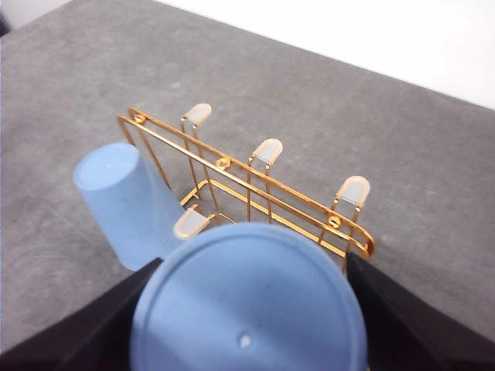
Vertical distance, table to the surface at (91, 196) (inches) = 5
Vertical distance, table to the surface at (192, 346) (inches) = 10
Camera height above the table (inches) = 14
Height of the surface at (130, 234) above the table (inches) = 4
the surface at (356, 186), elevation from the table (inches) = 6
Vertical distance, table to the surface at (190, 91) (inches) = 0
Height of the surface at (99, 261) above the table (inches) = 0
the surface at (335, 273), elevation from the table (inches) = 11
